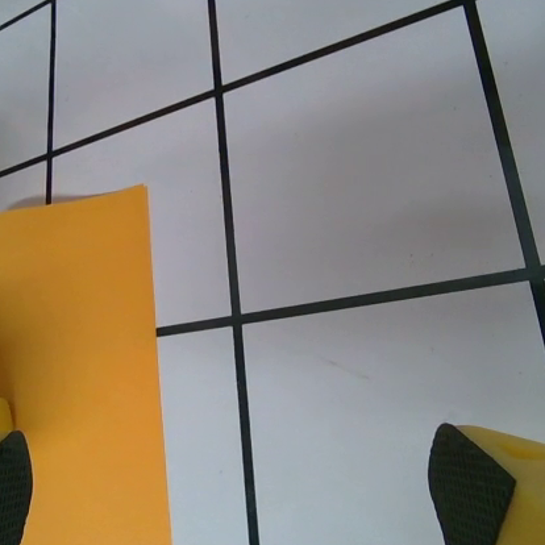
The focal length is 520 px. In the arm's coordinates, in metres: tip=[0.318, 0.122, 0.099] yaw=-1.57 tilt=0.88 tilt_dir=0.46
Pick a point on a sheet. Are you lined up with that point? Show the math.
Sheet: at (67, 379)
Where the gripper would land if it went straight down: (359, 439)
Offset right in the image ≈ -0.128 m
Offset up in the image ≈ 0.026 m
Image right, in the arm's axes = (cos(yaw), sin(yaw)) = (cos(-1.57), sin(-1.57)) = (0.001, -1.000)
Image up, in the arm's axes = (-sin(yaw), cos(yaw)) = (1.000, 0.001)
Move = offset right × image right + offset up × image up = -0.128 × (0.001, -1.000) + 0.026 × (1.000, 0.001) = (0.026, 0.128) m
New position = tip + move = (0.318, 0.122) + (0.026, 0.128) = (0.344, 0.250) m
Distance to move = √(0.026² + 0.128²) = 0.131 m
Lined up (within 0.02 m)? 0.131 ≥ 0.02, so no
